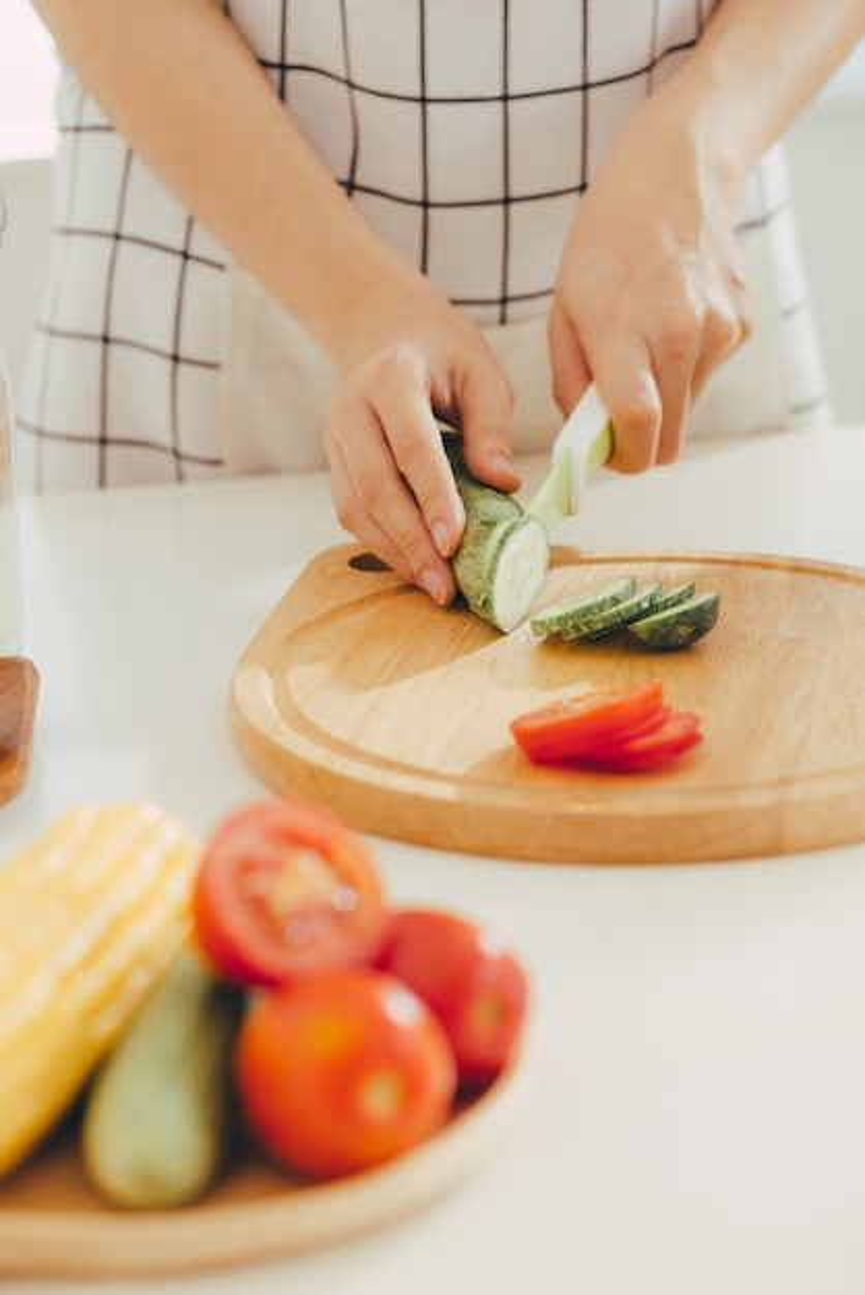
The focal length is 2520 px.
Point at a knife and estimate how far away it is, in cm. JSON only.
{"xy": [574, 460], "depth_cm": 133.6}
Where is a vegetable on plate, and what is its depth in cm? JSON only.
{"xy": [164, 1095], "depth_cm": 76.7}
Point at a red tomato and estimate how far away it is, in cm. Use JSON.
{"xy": [342, 1072], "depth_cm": 76.1}
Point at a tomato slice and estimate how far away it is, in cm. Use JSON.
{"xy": [286, 894], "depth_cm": 79.9}
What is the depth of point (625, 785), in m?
1.040
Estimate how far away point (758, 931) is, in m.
0.950
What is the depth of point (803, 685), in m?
1.156
